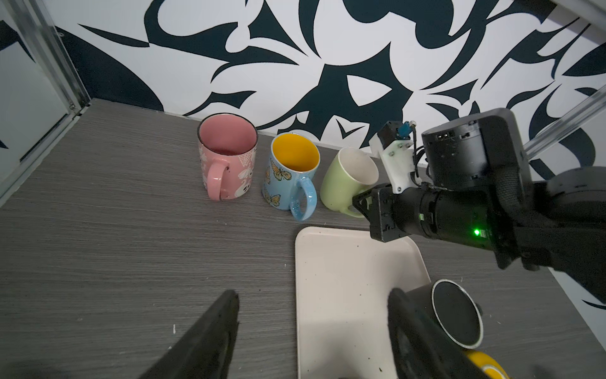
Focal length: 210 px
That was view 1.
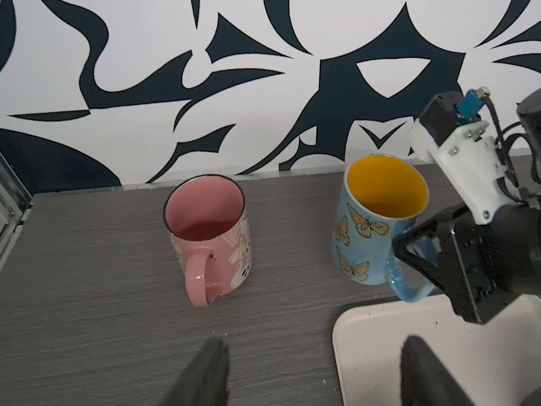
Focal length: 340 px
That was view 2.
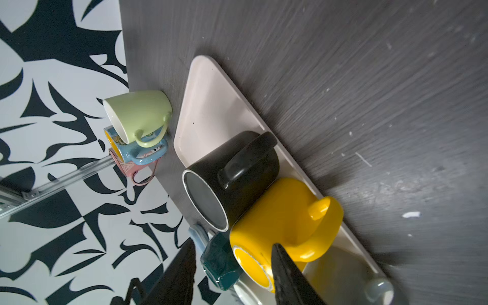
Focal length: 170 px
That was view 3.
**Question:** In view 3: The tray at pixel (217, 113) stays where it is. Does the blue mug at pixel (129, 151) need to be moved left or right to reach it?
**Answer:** right

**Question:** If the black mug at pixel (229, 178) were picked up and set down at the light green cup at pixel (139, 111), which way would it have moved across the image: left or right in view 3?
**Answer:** left

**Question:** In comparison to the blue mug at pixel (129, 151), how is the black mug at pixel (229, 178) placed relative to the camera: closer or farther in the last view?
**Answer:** closer

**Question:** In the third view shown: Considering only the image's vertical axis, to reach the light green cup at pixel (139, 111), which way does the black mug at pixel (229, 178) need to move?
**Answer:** up

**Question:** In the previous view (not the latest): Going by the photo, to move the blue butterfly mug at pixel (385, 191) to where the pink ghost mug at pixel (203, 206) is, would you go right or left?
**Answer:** left

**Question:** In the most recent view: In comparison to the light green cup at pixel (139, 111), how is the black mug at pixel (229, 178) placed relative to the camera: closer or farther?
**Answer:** closer

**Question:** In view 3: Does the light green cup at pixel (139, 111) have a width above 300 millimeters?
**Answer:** no

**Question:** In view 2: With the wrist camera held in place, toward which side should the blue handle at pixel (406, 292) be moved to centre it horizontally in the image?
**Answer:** left

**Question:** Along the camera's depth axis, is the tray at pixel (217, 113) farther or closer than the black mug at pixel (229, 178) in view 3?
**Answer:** farther

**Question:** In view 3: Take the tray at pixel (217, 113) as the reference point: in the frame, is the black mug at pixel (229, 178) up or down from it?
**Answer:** down

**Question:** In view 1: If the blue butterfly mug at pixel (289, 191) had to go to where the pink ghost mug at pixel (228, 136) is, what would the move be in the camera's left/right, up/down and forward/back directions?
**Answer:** 105 millimeters to the left, 88 millimeters up and 5 millimeters forward

